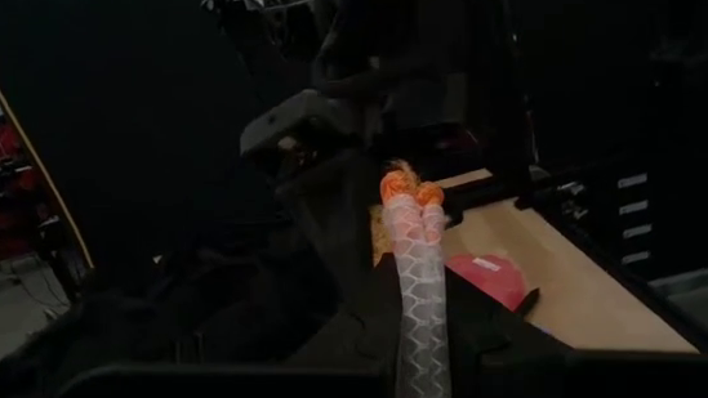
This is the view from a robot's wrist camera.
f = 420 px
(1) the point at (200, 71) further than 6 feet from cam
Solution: no
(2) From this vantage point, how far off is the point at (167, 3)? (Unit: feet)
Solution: 4.3 feet
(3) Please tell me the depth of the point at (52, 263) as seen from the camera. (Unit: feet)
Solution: 8.9 feet
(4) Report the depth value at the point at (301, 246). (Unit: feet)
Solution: 1.6 feet
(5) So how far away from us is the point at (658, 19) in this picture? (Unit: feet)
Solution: 1.9 feet
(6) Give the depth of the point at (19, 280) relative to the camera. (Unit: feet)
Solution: 11.8 feet
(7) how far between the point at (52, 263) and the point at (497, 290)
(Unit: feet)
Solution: 10.2 feet
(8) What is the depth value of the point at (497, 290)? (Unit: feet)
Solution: 1.4 feet
